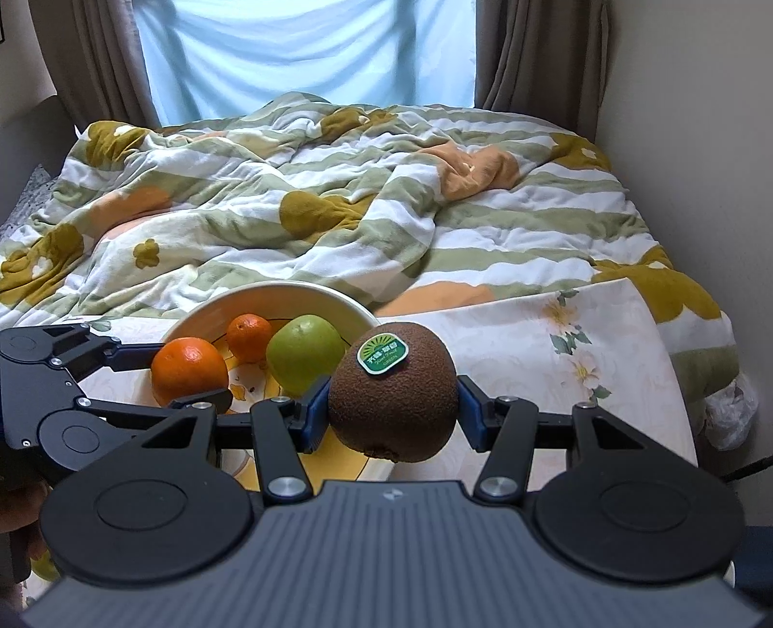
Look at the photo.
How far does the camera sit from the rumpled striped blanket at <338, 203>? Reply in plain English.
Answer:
Close to 65.3 cm.
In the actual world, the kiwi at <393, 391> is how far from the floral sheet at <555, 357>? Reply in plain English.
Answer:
About 18.8 cm apart.
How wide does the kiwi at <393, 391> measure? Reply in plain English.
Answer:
About 4.4 cm across.
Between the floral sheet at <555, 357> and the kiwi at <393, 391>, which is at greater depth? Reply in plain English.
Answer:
The more distant is the floral sheet.
